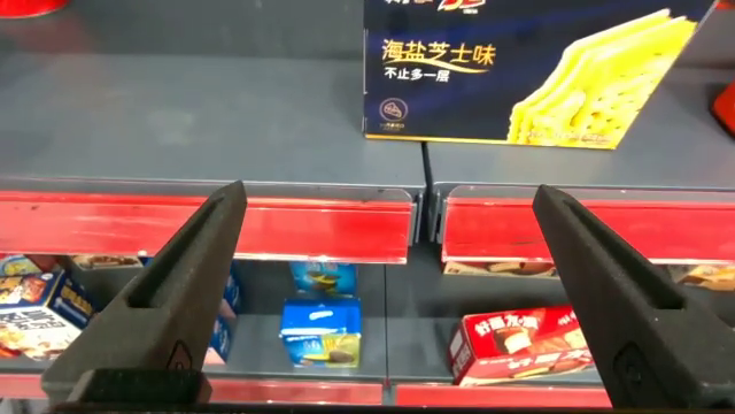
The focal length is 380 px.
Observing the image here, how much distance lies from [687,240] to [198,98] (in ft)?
1.093

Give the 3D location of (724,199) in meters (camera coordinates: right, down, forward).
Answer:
(0.205, -0.004, 0.214)

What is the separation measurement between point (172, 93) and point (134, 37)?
107mm

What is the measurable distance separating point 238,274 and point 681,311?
2.091 feet

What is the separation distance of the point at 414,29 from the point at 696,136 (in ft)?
0.675

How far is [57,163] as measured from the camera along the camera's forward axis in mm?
229

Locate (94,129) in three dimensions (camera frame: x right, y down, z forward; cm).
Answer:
(-18.2, -5.2, 25.0)

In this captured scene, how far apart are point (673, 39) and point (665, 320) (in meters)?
0.176

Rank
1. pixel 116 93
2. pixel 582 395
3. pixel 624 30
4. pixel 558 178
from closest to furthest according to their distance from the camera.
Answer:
pixel 624 30
pixel 558 178
pixel 116 93
pixel 582 395

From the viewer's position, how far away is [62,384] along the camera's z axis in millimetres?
62

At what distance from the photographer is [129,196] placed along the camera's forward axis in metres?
0.219

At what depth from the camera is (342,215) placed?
0.708 ft

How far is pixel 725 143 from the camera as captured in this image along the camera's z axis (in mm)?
240

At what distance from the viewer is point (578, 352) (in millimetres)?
477

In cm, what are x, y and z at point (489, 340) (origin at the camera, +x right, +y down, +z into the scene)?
(15.5, 17.0, 47.1)

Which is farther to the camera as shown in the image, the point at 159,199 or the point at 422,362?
the point at 422,362

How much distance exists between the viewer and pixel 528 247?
0.732 feet

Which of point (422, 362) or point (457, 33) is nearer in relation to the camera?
point (457, 33)

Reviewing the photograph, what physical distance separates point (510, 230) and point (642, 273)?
136 mm

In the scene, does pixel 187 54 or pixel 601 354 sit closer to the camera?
pixel 601 354

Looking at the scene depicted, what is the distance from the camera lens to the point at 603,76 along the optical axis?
198mm

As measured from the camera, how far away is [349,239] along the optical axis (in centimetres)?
22.5

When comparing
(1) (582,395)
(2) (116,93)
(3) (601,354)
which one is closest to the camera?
(3) (601,354)
